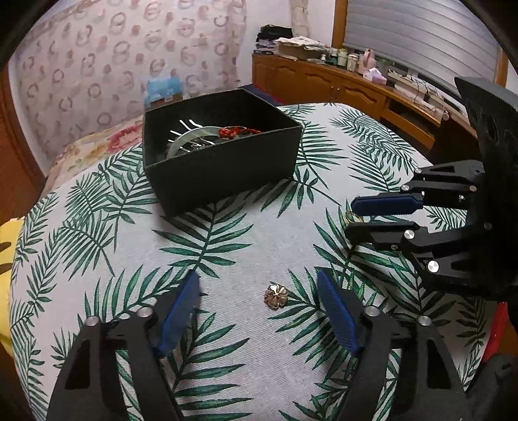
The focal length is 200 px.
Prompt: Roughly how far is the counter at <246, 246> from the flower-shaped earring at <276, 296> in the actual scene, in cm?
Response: ~4.4 cm

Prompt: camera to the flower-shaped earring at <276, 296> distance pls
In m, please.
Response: ~0.120 m

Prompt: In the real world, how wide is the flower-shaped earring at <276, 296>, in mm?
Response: ~16 mm

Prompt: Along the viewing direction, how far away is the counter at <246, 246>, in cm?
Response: ~14.6 cm

